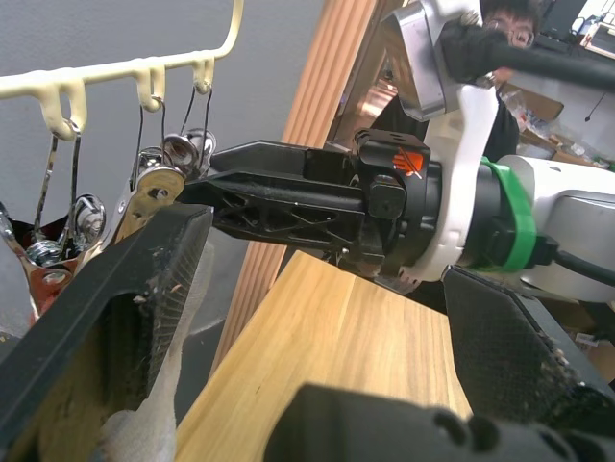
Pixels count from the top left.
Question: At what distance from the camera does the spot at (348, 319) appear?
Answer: ~43.6 cm

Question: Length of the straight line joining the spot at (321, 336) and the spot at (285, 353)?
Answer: ~4.6 cm

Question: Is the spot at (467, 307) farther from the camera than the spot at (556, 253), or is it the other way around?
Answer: the spot at (556, 253)

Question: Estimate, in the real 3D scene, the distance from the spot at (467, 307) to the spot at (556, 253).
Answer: ~7.2 cm

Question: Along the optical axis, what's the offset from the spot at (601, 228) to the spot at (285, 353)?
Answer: ~24.4 cm

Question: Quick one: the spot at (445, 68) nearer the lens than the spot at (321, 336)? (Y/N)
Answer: Y

